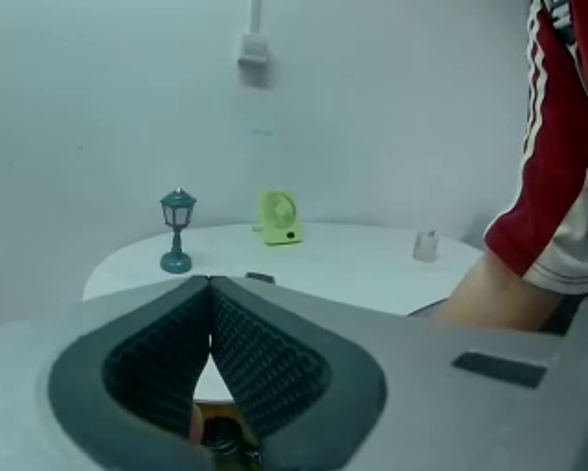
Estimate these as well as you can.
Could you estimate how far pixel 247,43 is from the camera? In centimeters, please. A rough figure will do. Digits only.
72
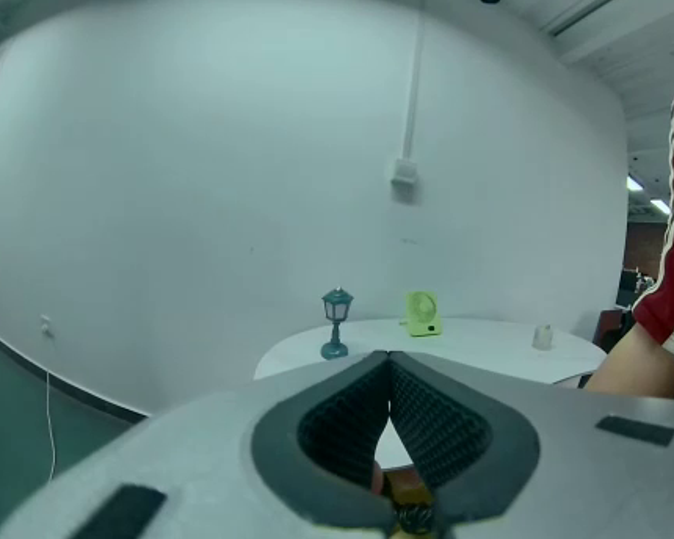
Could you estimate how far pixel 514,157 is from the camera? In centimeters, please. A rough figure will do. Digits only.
86
